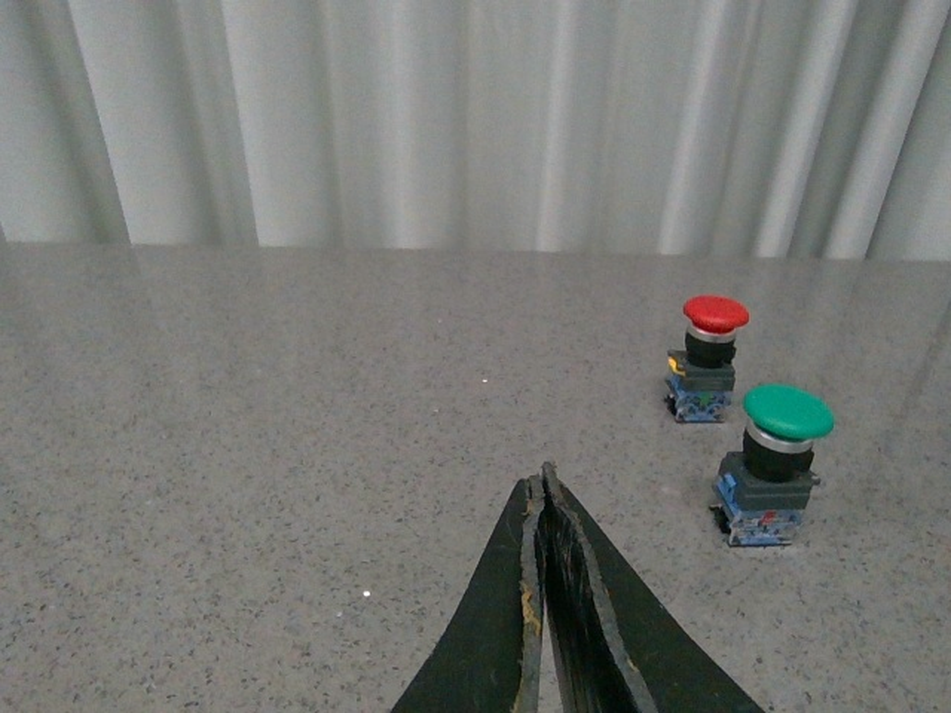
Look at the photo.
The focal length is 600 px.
How wide do my fingers need to spread to hold the red button at (x=715, y=312) in centimeters? No need to be exact. Format: JSON -> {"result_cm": 4}
ok so the red button at (x=715, y=312) and the green button at (x=788, y=412), which one is further away from the camera in this shot
Format: JSON -> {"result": "red button"}
